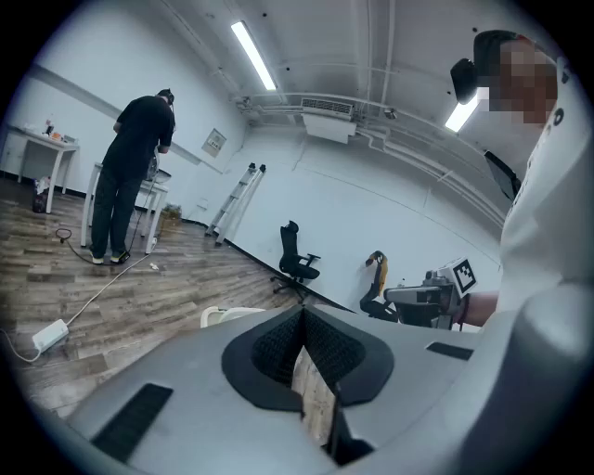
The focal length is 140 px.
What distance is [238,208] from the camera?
112.05 inches

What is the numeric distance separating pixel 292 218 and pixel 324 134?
71.05 inches

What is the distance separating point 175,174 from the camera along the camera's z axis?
2.170 meters

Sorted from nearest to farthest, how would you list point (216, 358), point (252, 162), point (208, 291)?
point (216, 358) → point (208, 291) → point (252, 162)

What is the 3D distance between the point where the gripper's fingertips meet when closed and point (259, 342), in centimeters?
5.9

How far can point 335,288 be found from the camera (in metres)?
2.304

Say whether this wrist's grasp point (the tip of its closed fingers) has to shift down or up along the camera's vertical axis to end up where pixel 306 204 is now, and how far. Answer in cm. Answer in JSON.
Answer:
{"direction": "up", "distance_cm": 67.6}

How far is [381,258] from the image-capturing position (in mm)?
1828

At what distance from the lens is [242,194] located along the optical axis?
2.708 m

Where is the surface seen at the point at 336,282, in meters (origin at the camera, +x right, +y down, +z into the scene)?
(0.615, 0.773, 2.310)

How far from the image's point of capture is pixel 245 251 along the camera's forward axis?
2.824 m

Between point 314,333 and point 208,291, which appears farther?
point 208,291

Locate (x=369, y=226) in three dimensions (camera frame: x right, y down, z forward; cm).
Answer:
(118.6, -18.4, 226.4)

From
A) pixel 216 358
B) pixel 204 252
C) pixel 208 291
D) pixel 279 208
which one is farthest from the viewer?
pixel 279 208

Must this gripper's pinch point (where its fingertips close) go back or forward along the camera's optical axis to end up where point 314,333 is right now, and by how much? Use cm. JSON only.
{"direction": "back", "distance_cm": 2.3}

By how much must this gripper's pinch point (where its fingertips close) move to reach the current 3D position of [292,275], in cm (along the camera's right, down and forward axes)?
(-12.0, 49.5, 189.6)

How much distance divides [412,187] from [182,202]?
4.737 meters

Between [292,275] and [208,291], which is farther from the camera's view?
[292,275]

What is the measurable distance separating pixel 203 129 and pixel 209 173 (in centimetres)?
101.0

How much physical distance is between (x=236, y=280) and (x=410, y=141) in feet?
11.603

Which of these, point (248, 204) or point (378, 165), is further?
point (248, 204)

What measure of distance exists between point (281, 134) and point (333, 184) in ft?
6.250

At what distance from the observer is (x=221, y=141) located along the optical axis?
105.71 inches

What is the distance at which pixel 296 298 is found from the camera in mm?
2055

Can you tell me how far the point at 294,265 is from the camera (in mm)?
1959

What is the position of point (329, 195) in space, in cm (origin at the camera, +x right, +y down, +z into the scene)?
(54.4, -78.3, 251.3)

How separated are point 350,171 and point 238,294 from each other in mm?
2727
